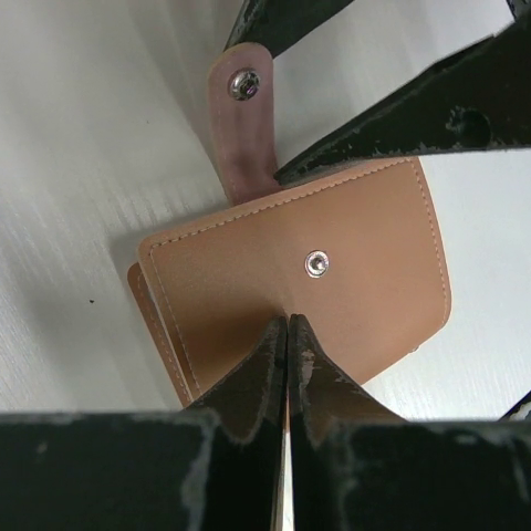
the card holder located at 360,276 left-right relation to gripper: right
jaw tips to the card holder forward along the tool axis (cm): 2.2
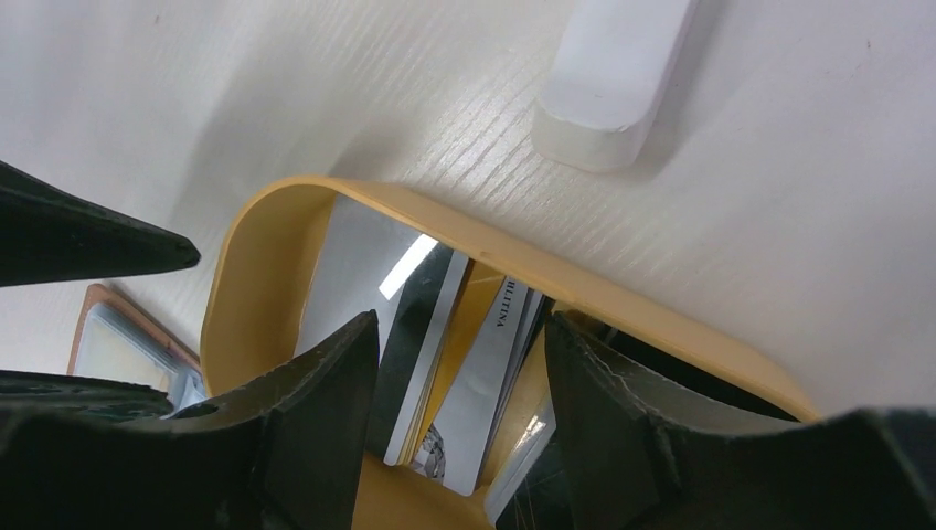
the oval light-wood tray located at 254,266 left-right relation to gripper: left
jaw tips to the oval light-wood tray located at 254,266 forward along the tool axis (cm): 2.1
